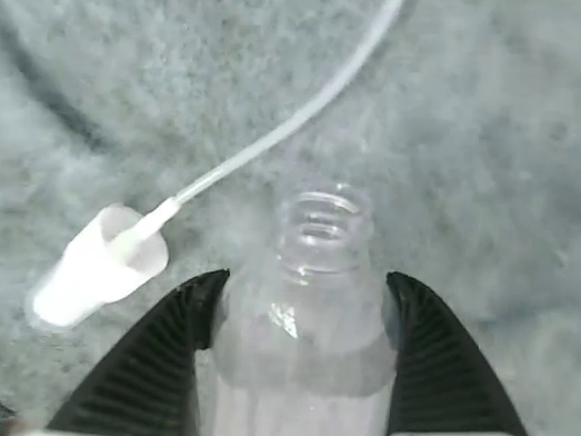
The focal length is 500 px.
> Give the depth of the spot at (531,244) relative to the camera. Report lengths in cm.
~15.3 cm.
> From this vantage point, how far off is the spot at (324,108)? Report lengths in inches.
~5.4 in.
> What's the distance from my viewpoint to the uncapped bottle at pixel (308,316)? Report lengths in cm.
~13.4 cm.
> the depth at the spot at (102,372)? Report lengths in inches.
~3.7 in.
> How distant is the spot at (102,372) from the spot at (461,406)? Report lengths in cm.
~6.4 cm.
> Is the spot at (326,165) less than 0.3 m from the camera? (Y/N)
Y.
